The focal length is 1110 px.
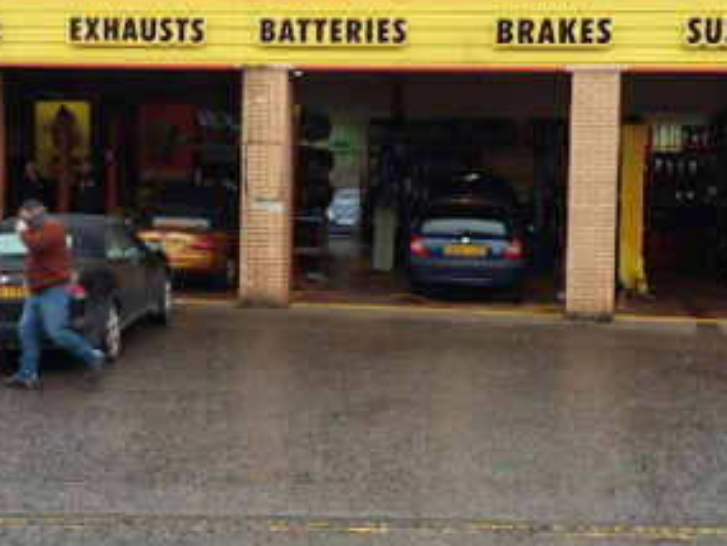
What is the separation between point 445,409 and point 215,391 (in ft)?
6.50

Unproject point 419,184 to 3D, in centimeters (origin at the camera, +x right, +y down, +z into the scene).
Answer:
(113, -179, 2269)

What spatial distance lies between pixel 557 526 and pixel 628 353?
6.23 metres

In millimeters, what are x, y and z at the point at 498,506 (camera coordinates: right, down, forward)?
(765, 1330, 6510)

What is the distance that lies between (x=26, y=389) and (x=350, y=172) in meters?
18.5

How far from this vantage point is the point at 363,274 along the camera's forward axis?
19711 mm

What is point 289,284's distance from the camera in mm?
15470

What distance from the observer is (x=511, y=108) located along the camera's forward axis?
853 inches

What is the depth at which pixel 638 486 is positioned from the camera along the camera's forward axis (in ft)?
23.1

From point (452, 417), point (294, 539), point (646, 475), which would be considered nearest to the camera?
point (294, 539)

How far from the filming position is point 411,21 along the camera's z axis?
1479 cm

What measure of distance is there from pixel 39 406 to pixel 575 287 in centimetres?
799

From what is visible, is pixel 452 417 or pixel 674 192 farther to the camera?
pixel 674 192

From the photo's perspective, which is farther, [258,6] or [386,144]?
[386,144]

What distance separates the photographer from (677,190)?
23.4m

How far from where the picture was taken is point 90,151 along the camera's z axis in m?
21.0

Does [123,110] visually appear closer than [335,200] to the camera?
Yes

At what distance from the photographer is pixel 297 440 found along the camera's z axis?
7.98 m

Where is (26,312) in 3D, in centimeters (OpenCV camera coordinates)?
(-293, 35, 955)

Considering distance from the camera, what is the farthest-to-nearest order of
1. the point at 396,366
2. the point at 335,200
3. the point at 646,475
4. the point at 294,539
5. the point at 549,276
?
the point at 335,200 → the point at 549,276 → the point at 396,366 → the point at 646,475 → the point at 294,539

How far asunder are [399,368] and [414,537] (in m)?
4.96

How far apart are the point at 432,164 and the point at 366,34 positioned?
26.6ft

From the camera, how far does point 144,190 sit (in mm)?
21223
